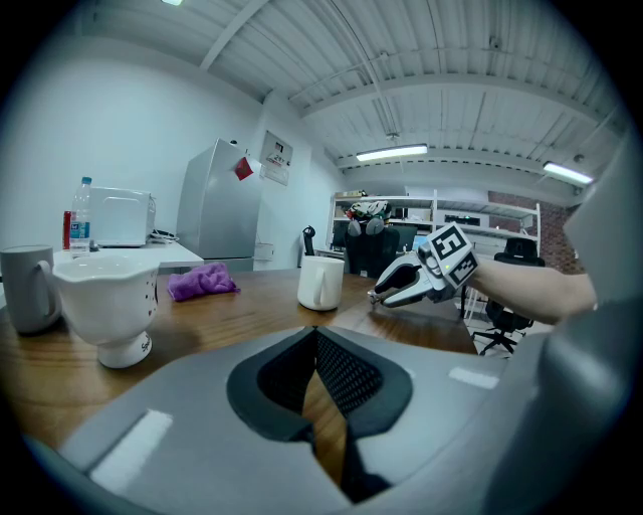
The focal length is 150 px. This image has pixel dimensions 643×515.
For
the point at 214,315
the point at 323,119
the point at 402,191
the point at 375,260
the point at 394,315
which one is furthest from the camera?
the point at 402,191

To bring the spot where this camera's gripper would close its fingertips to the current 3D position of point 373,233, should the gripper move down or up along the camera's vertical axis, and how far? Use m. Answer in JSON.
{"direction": "up", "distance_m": 0.175}

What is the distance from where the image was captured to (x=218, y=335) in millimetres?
148

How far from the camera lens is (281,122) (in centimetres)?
158.4

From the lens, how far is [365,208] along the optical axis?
101.1 cm

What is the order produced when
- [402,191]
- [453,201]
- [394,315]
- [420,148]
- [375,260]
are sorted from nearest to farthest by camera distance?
[394,315] < [375,260] < [453,201] < [420,148] < [402,191]

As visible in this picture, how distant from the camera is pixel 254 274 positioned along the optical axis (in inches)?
18.97

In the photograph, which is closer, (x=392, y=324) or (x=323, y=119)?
(x=392, y=324)

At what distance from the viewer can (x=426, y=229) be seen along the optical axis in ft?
4.992

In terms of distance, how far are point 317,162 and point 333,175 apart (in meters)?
0.552

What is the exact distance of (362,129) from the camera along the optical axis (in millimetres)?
2003

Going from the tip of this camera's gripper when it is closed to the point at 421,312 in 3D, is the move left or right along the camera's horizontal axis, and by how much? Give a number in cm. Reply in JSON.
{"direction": "right", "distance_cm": 21.1}

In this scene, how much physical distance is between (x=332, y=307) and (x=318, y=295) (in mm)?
44

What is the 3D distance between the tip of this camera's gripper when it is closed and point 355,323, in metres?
0.137

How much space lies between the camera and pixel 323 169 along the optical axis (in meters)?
2.519

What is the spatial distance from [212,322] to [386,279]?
31.3 cm

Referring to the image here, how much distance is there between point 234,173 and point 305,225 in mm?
1437

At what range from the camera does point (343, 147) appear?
251.4cm

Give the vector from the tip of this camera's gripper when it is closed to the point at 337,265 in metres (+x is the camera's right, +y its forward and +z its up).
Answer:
(0.020, 0.152, 0.038)

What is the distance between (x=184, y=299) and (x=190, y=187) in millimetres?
1117

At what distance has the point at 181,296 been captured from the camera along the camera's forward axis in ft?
0.649

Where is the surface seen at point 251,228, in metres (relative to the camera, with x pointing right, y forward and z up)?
(-0.566, 1.168, 0.226)

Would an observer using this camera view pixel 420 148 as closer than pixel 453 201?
No

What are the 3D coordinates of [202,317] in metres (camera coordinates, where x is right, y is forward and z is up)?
(-0.169, 0.176, -0.087)

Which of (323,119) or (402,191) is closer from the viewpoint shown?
(323,119)

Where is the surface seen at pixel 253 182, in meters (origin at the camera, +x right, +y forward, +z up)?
(-0.535, 1.084, 0.589)

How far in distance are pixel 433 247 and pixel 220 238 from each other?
1123mm
